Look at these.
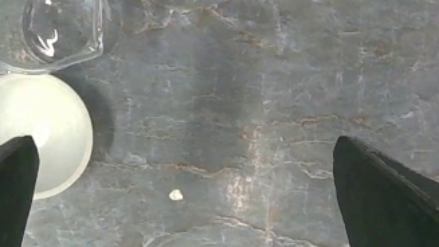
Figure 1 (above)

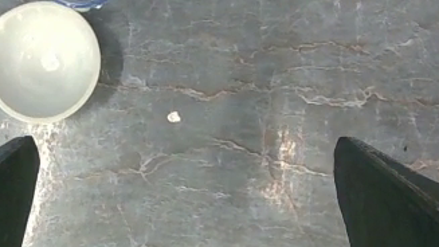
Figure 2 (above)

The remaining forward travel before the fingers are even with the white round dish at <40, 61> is 0.113 m.
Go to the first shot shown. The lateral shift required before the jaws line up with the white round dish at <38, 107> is 0.076 m to the left.
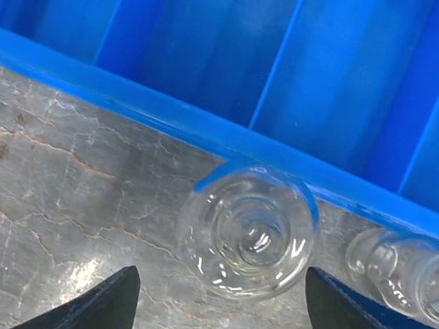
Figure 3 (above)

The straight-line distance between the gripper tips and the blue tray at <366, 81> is 0.166 m.
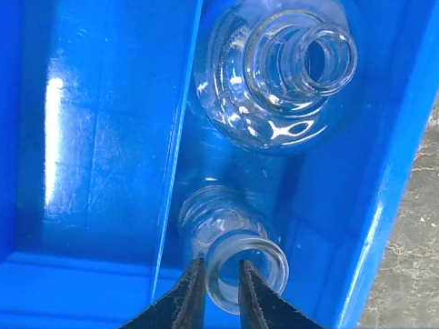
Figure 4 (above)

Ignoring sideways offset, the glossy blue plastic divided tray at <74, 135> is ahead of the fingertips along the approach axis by 0.080 m.
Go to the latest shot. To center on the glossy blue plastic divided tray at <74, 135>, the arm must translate left.
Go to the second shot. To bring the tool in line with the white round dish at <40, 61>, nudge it left.
